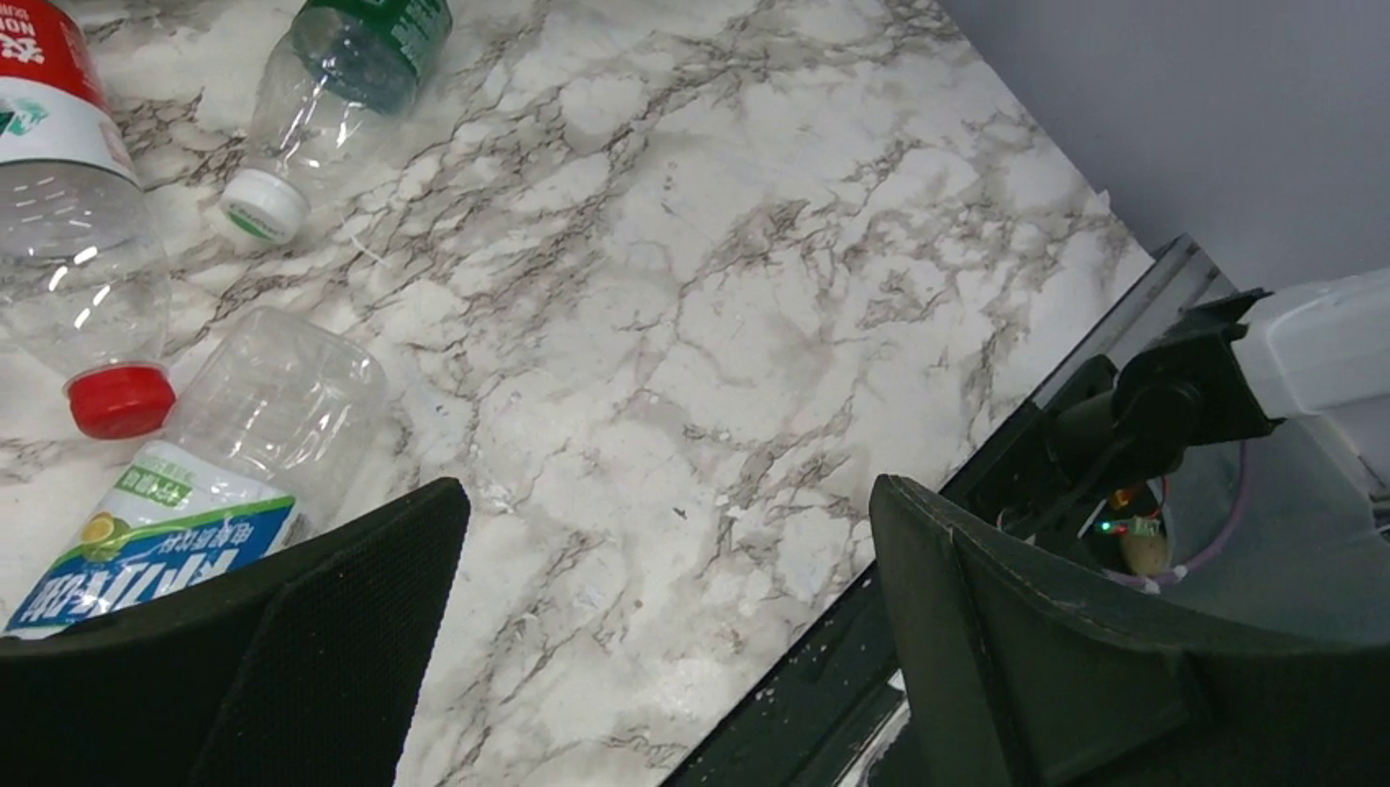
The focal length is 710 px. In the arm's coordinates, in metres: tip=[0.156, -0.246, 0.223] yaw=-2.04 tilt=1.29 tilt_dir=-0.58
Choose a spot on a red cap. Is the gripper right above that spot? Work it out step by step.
Red cap: at (123, 394)
Going straight down, the gripper lands at: (523, 610)
Offset right in the image ≈ -0.164 m
Offset up in the image ≈ 0.068 m
Image right, in the arm's axes = (cos(yaw), sin(yaw)) = (cos(-2.04), sin(-2.04)) = (-0.452, -0.892)
Image up, in the arm's axes = (-sin(yaw), cos(yaw)) = (0.892, -0.452)
Move = offset right · image right + offset up · image up = -0.164 · (-0.452, -0.892) + 0.068 · (0.892, -0.452) = (0.135, 0.116) m
Target = tip + move = (0.156, -0.246) + (0.135, 0.116) = (0.291, -0.130) m
Length of the move = √(0.135² + 0.116²) = 0.178 m
Lined up (within 0.02 m)? 0.178 ≥ 0.02, so no
